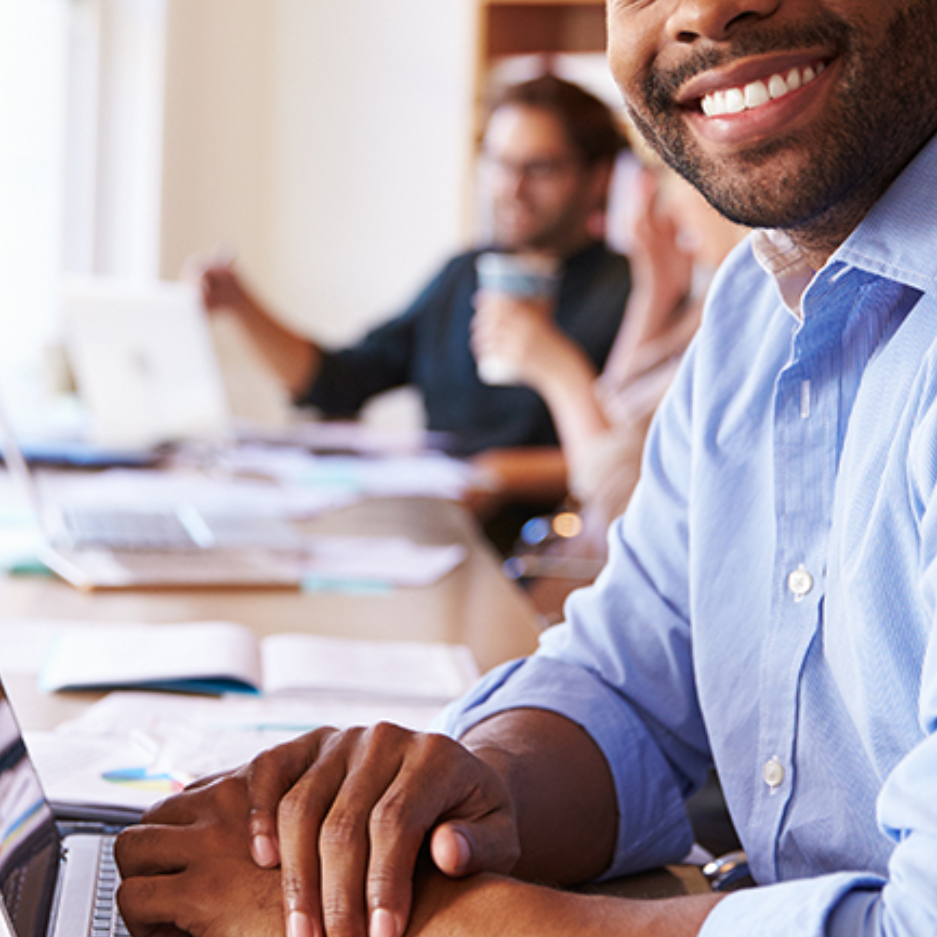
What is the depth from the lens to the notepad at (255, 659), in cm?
139.8
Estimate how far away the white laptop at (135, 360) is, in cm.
254.9
